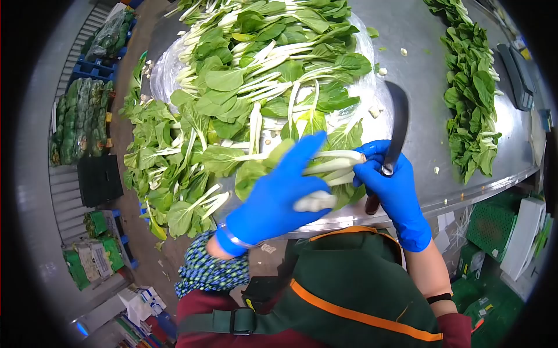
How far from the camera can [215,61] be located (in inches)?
14.65

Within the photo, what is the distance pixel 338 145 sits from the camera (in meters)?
0.41

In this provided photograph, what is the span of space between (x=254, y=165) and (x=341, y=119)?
24.1cm

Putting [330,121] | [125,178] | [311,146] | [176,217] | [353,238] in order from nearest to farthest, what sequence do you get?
[311,146]
[353,238]
[330,121]
[176,217]
[125,178]

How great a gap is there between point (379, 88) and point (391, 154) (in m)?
0.32

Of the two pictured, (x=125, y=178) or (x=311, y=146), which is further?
(x=125, y=178)

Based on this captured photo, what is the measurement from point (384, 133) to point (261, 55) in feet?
1.20

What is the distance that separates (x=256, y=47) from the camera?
1.257 ft

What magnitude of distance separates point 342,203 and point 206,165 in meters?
0.37

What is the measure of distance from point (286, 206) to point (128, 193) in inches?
103.35

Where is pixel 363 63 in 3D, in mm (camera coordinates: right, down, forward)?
(194, -272, 354)

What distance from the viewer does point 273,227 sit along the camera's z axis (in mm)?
197

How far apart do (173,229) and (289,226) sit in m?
0.48

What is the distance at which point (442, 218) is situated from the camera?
1.10m

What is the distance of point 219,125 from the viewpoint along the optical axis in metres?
0.42

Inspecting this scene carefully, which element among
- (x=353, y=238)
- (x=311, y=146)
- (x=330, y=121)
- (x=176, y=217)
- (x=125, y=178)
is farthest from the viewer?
(x=125, y=178)

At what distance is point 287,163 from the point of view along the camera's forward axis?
0.22 m

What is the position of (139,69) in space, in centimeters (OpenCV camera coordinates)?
(-92.1, -64.7, 68.7)

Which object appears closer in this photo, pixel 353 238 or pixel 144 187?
pixel 353 238

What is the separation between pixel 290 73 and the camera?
39.1 cm

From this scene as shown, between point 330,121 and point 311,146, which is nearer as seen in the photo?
point 311,146

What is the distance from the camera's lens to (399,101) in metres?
0.12

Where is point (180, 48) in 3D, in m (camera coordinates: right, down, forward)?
(-0.396, -0.465, 0.461)
